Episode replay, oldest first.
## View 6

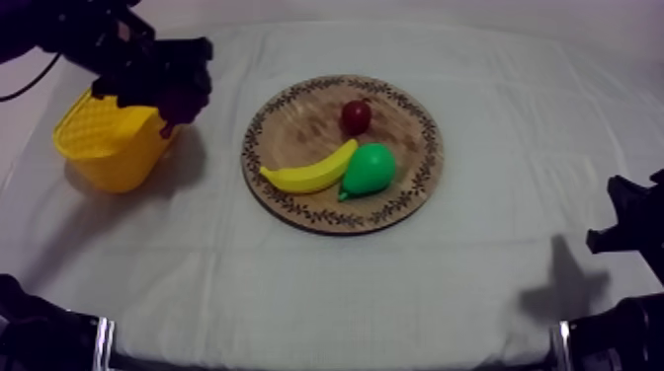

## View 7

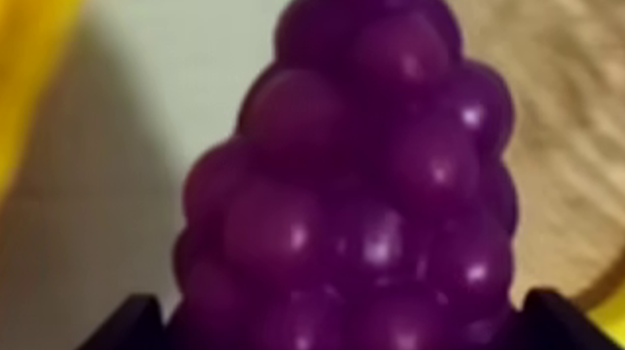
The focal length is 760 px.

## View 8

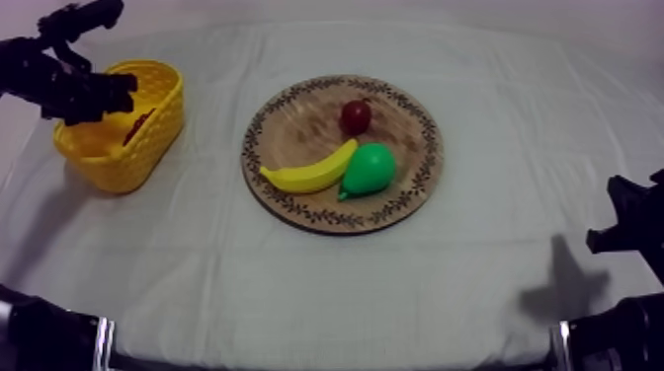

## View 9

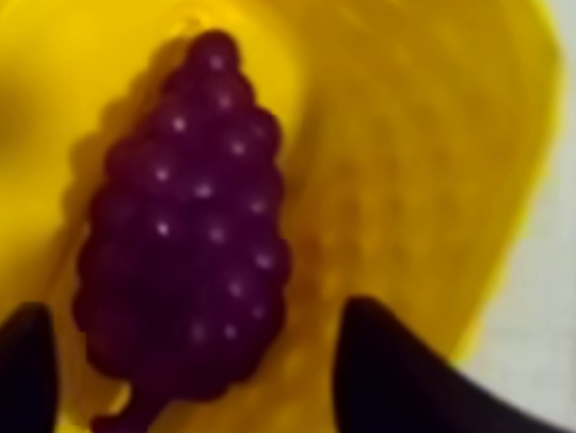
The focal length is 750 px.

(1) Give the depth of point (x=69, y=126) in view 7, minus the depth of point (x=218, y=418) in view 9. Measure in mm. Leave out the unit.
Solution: 56
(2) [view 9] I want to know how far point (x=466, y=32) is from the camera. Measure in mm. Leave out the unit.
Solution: 208
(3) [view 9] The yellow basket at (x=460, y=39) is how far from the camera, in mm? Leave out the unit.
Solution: 213
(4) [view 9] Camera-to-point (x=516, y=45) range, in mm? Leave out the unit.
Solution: 192
